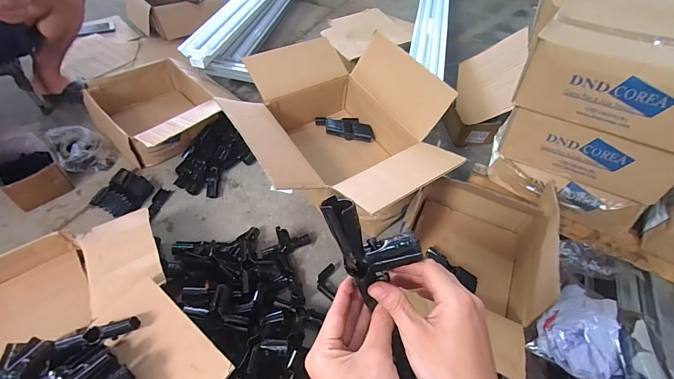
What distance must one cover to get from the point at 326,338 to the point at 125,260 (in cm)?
59.1

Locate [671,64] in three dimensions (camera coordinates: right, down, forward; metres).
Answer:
(0.515, -0.194, 0.523)

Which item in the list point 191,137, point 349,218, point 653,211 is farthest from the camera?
point 191,137

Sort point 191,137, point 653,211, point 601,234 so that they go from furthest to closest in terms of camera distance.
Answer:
point 191,137
point 601,234
point 653,211

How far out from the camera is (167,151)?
1.038m

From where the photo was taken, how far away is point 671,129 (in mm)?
563

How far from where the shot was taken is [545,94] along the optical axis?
2.112 ft

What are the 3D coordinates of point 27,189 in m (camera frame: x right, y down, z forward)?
(-0.824, 0.001, 0.904)

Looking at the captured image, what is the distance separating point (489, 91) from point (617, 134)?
547 millimetres

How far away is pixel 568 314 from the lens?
27.83 inches

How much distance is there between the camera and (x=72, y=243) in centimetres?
80.5

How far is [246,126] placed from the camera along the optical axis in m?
0.705

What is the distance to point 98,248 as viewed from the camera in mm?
717

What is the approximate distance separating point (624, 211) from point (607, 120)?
0.237 meters

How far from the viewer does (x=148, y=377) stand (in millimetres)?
574

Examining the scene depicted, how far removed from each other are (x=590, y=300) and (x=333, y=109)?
79.6 centimetres

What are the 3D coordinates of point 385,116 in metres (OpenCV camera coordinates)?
(0.130, -0.193, 0.900)

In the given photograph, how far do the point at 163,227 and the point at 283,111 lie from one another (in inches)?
17.95

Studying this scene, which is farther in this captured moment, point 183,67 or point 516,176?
point 183,67

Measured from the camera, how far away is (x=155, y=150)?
3.308 feet

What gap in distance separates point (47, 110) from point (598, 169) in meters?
1.623

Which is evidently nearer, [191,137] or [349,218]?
[349,218]

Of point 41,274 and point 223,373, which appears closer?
point 223,373
